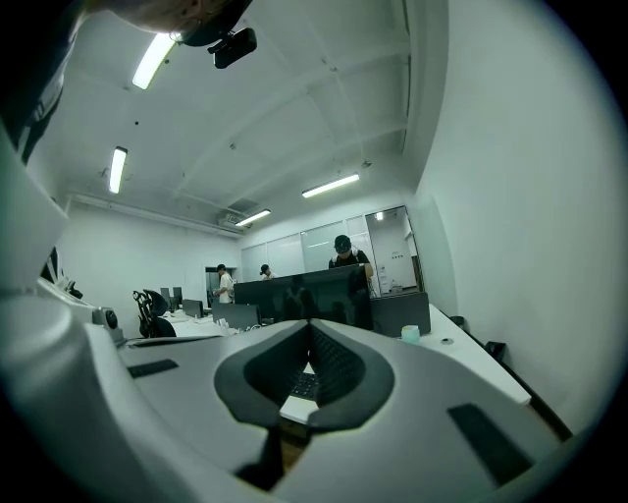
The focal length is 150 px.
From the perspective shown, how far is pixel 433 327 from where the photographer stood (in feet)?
2.212

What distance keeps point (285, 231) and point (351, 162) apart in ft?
7.929

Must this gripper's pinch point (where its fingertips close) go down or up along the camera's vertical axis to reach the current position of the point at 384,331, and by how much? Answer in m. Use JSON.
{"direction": "down", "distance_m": 0.414}

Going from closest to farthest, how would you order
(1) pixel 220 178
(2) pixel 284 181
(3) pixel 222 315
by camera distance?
(3) pixel 222 315 < (1) pixel 220 178 < (2) pixel 284 181

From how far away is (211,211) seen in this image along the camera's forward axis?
4.128 m

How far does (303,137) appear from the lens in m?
2.293

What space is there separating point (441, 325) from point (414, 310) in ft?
0.837

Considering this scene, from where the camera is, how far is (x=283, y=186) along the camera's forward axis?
3.677 meters

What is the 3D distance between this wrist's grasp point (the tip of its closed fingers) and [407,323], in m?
0.845

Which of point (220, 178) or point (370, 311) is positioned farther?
point (220, 178)

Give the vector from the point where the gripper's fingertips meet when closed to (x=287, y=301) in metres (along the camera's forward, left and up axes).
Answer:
(0.808, 0.162, -0.279)

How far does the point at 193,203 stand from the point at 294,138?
11.176 feet

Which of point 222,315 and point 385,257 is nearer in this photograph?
point 222,315

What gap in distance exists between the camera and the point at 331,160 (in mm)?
2978

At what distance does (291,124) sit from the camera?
1.993 meters

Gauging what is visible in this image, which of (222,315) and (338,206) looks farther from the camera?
(338,206)

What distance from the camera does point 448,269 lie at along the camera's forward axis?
1.776 metres

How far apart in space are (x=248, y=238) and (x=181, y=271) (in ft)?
7.441

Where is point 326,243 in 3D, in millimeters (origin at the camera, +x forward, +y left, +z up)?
(3461, -305, 149)

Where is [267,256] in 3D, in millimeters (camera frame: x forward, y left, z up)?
(4190, 1334, -216)

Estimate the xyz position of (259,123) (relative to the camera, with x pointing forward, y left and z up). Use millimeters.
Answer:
(1854, 853, 2005)

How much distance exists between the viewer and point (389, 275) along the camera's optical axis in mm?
3080

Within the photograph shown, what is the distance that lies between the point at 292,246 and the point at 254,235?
150.3 cm

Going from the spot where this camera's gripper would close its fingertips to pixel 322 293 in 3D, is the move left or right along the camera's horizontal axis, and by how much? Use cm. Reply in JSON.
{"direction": "right", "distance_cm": 5.8}

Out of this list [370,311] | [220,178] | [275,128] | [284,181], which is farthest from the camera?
[284,181]

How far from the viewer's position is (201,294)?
12.030ft

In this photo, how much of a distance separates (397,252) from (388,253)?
222 millimetres
